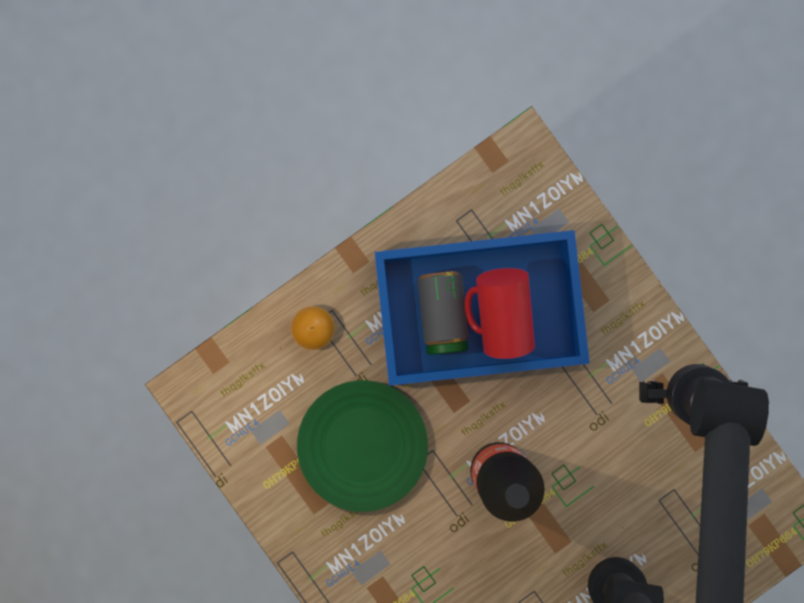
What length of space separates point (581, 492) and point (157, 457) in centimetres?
112.4

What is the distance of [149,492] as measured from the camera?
2693mm

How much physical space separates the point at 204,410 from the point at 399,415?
0.989ft

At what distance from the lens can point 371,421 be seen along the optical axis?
1.914m

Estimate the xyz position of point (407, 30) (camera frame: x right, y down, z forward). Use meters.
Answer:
(0.012, -0.593, 2.720)

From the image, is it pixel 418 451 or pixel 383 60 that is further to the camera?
pixel 383 60

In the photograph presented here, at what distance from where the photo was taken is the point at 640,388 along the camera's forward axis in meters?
1.635

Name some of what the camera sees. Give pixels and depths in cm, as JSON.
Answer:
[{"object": "jar", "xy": [443, 312], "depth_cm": 185.0}, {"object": "bottle", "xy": [507, 481], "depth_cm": 163.7}]

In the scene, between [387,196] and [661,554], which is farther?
[387,196]

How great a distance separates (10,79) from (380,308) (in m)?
1.297

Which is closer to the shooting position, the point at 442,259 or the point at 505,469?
the point at 505,469

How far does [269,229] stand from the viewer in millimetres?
2708

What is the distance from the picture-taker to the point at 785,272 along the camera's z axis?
106.57 inches

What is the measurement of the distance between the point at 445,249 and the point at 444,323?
0.360ft

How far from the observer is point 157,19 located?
272.0 cm

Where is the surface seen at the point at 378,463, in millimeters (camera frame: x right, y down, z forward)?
(-37, 249, 1912)

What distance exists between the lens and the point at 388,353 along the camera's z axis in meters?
1.846

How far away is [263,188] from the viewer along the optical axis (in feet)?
8.893
